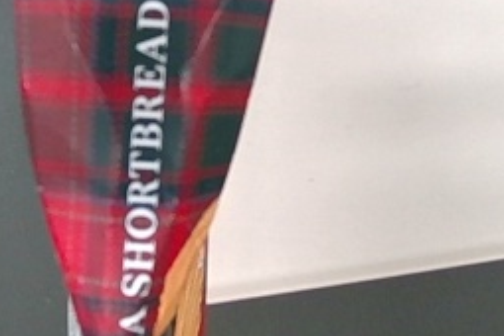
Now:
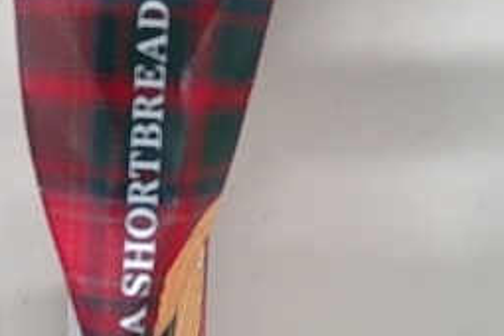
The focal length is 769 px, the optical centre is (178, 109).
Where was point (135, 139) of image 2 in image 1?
moved
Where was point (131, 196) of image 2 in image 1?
moved
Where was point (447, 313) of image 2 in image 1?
[337, 115]
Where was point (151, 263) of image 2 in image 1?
moved
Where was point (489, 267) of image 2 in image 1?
[359, 87]
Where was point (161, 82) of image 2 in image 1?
moved
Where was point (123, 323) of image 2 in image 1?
moved
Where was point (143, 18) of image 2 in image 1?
moved
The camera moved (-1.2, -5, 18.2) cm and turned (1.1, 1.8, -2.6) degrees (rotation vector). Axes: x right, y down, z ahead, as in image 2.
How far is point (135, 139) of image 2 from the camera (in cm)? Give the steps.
Same point in image 1: it moved, so can't triangulate
Estimated depth ~ 10.7 cm
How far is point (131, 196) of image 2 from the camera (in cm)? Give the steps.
Same point in image 1: it moved, so can't triangulate
Estimated depth ~ 10.9 cm
